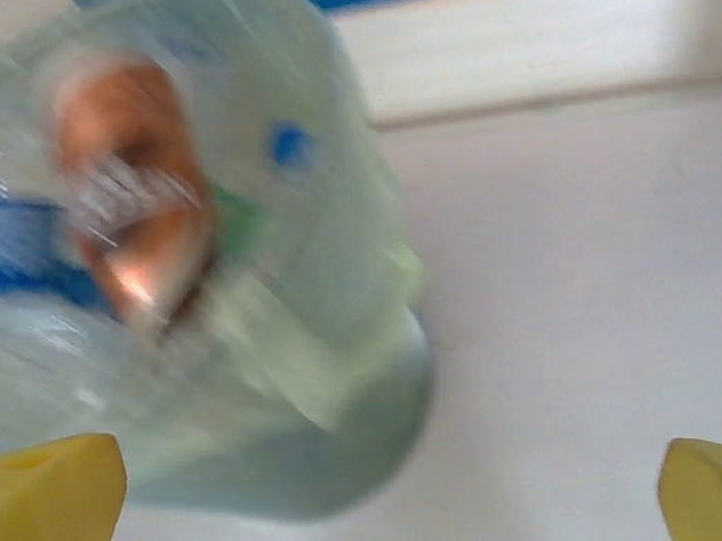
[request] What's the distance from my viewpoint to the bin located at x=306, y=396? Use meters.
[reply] 0.198 meters from the camera.
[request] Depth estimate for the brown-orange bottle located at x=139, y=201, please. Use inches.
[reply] Maybe 8.6 inches.
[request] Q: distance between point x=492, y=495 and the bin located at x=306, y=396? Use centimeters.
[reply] My estimate is 23.6 centimeters.
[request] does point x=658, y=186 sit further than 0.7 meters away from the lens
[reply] no
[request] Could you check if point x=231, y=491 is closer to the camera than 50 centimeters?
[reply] yes
